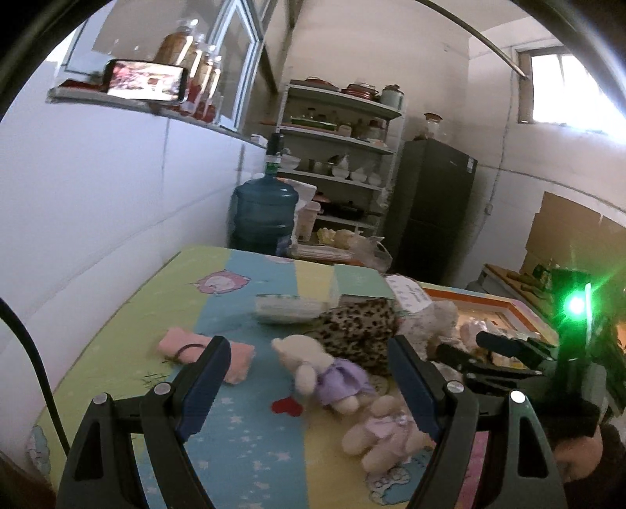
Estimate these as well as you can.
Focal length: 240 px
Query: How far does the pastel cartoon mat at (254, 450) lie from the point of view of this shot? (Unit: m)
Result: That's 0.147 m.
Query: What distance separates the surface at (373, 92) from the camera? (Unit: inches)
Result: 62.0 in from the camera.
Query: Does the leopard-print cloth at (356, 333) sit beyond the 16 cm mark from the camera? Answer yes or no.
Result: Yes.
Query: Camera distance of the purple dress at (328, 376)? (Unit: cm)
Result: About 18.8 cm from the camera.
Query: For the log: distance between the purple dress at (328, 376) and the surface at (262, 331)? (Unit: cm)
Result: Close to 11.8 cm.
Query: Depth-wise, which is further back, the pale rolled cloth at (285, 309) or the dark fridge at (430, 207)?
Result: I think the dark fridge.
